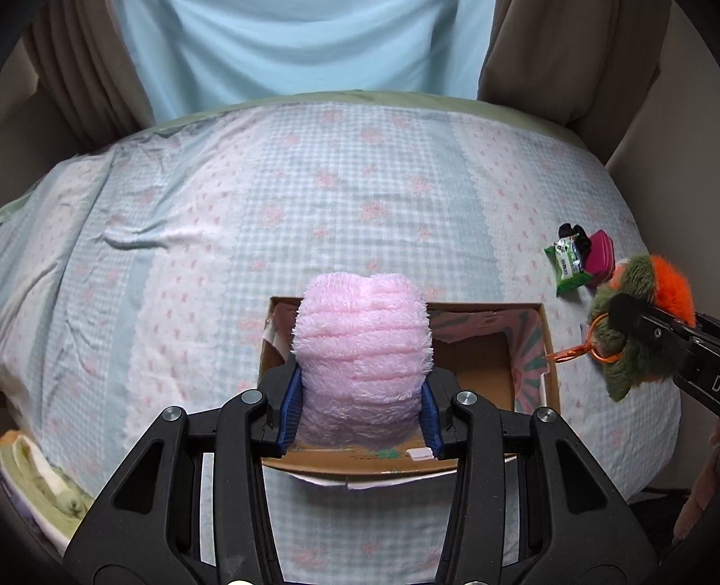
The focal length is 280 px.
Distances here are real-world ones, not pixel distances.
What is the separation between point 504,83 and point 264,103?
70.3 centimetres

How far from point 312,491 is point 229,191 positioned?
524 millimetres

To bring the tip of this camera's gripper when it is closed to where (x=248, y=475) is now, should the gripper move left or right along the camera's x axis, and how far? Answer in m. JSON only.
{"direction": "left", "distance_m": 0.025}

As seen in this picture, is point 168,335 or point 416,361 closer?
point 416,361

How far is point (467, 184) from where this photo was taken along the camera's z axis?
1.601 ft

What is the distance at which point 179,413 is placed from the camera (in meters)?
0.063

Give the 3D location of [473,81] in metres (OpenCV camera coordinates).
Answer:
(0.405, -0.695, 0.756)

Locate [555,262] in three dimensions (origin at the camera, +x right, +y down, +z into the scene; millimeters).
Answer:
(356, -24, 416)

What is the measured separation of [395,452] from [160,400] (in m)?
0.345

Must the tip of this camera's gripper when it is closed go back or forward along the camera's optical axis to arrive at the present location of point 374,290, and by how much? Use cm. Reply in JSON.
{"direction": "back", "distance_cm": 2.4}

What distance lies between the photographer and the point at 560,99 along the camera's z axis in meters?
0.559

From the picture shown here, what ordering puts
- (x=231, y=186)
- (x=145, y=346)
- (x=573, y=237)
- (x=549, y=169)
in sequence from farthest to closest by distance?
(x=549, y=169) > (x=231, y=186) > (x=573, y=237) > (x=145, y=346)

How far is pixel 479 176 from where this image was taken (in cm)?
49.9

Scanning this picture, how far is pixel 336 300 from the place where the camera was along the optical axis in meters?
0.103

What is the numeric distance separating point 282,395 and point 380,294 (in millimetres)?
51

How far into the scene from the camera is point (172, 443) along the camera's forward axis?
0.050 m

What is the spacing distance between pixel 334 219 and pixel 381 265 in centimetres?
11.2

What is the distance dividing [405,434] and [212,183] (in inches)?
22.48

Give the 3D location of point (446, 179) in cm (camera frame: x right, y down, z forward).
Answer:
(16.5, -18.3, 49.2)

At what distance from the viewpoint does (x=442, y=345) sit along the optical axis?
0.352 m

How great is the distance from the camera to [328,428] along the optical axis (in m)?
0.089

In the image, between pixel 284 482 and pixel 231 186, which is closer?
pixel 284 482

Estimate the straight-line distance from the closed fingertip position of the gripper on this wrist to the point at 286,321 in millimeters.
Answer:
193

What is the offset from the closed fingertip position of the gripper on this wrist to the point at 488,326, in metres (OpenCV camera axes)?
(0.167, 0.033, 0.198)

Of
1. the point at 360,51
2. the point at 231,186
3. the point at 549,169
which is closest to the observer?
the point at 231,186

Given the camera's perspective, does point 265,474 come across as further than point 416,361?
Yes

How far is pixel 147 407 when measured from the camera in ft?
0.978
